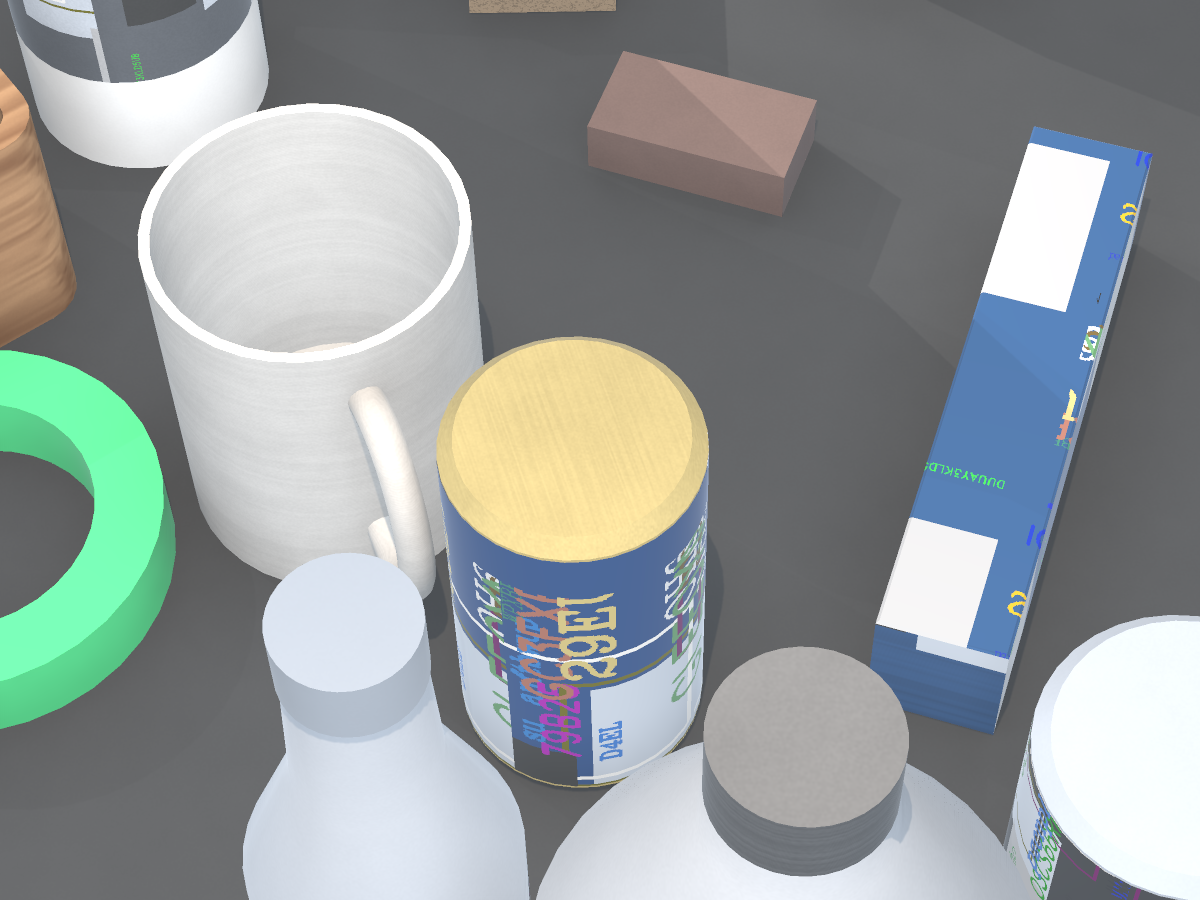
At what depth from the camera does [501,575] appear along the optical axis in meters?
0.664

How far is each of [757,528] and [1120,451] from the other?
0.110 metres

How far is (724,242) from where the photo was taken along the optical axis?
0.855m

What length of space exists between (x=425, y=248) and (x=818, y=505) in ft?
0.445

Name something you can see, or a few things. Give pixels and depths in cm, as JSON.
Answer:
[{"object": "can", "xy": [576, 556], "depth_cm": 64.9}, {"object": "mug", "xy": [305, 277], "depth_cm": 80.2}]

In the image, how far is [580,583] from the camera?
25.91 inches

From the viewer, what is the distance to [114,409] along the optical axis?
792mm

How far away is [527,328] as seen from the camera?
83.7 centimetres

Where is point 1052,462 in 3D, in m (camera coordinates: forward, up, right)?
(0.755, -0.003, 0.124)

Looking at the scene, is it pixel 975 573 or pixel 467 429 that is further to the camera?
pixel 975 573

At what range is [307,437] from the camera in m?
0.724

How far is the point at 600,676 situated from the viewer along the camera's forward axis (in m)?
0.695

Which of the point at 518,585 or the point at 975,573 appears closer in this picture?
the point at 518,585

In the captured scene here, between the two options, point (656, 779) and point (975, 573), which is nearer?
point (656, 779)

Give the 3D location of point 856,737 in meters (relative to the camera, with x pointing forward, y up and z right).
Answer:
(0.403, -0.042, 0.037)

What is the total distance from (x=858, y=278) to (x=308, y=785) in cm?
35.7

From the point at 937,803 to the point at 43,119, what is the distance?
520mm

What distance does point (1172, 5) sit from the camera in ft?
2.981
